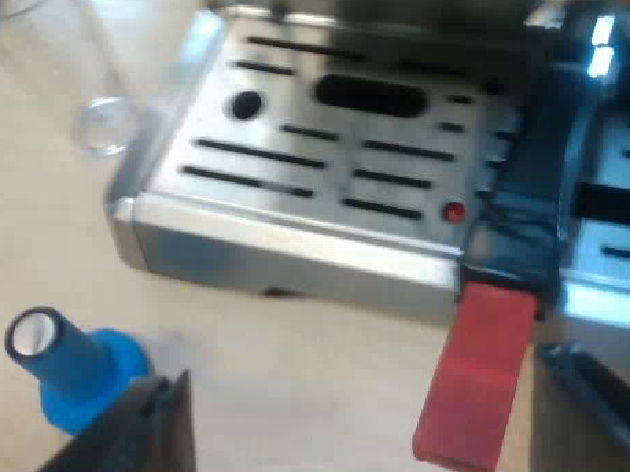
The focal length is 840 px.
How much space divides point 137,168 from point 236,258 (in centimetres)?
6.6

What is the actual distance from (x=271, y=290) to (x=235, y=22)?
138mm

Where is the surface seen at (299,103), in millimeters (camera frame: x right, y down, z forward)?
(-7, -63, 396)

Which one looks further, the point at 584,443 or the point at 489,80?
the point at 489,80

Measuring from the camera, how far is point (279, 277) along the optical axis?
1.240 feet

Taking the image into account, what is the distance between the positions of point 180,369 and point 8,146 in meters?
0.184

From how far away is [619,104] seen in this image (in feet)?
1.191

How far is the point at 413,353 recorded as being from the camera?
38.4 cm

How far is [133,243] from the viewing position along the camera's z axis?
1.306ft

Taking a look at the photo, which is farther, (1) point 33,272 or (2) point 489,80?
(1) point 33,272

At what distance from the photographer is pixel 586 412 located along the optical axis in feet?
0.323

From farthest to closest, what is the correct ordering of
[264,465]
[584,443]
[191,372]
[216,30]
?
1. [216,30]
2. [191,372]
3. [264,465]
4. [584,443]

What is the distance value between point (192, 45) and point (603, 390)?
1.183 feet

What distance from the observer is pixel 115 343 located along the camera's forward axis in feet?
1.300

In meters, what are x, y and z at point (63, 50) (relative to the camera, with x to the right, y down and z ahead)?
(-0.119, -0.089, 0.406)

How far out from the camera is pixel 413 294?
353 millimetres

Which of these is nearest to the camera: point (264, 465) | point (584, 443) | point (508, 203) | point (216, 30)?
point (584, 443)

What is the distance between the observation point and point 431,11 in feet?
1.281

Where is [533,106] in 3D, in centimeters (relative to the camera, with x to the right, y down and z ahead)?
(6.4, -3.8, 24.5)

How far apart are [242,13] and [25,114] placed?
0.156m

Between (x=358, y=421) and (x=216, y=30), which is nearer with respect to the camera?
(x=358, y=421)

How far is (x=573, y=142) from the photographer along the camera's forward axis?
0.236m

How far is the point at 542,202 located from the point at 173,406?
14.4cm
